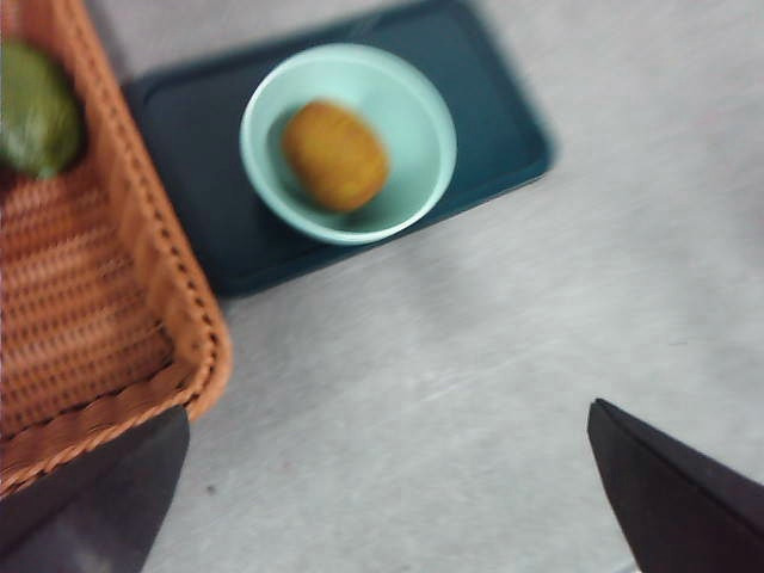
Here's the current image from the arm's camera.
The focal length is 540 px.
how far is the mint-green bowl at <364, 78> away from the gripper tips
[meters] The fingertips are 0.276 m from the mint-green bowl at <364, 78>.
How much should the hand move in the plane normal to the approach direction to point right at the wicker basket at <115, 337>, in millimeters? To center the wicker basket at <115, 337> on the tool axis, the gripper moves 160 mm to the left and 66 mm down.
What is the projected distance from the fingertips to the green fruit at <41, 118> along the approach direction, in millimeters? Something like 195 mm.
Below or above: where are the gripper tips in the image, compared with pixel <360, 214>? The gripper tips appear below pixel <360, 214> in the image.
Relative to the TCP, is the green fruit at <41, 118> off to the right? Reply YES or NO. NO
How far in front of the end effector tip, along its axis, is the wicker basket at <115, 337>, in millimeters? About 178 mm, forward only.
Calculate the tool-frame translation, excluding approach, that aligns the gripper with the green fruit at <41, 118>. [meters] The in-plane displacement from the gripper axis to the green fruit at <41, 118> amounts to 0.186 m to the left and 0.054 m up.
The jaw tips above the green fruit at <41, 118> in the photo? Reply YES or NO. NO.
